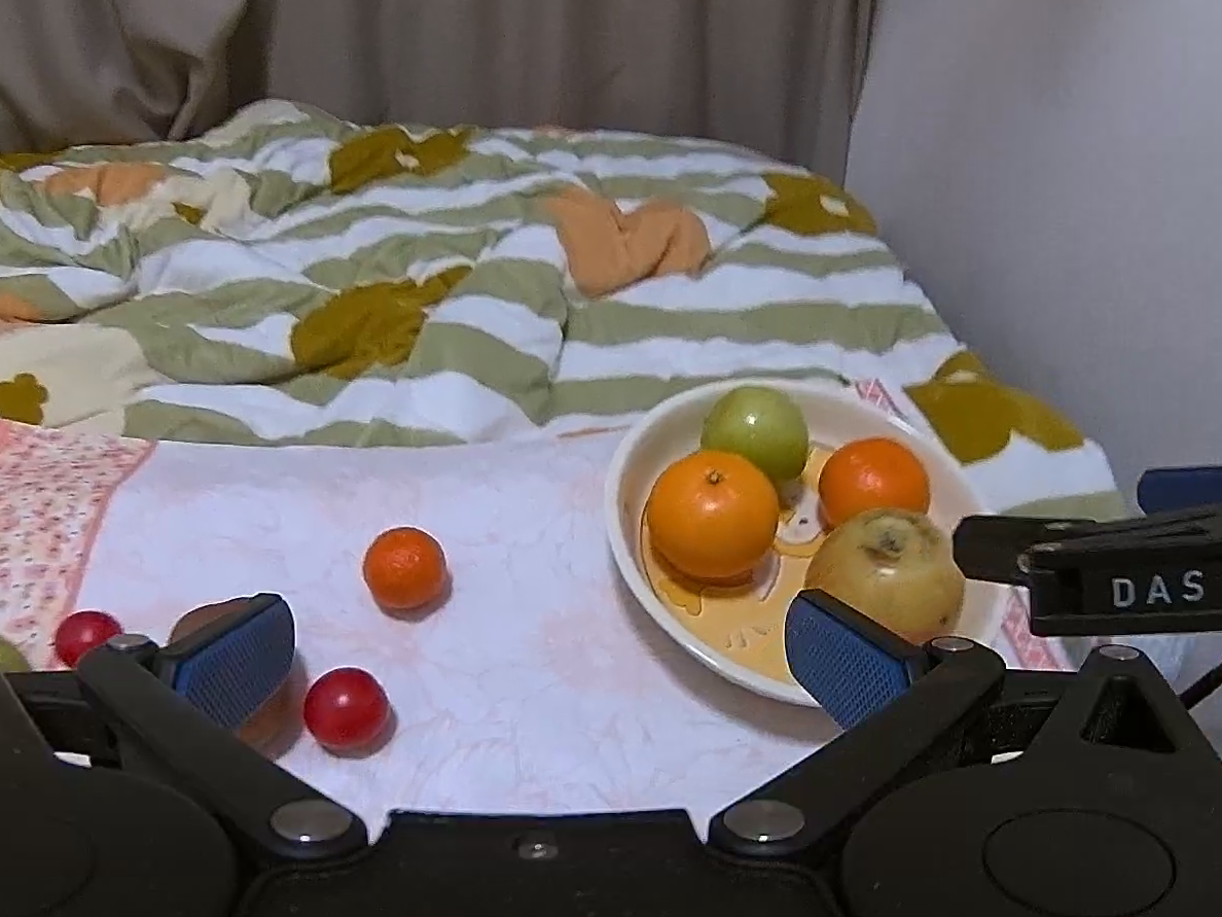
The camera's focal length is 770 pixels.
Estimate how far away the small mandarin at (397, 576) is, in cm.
33.5
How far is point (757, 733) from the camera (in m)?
0.29
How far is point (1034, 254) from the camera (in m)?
0.86
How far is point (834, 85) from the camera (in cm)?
126.1
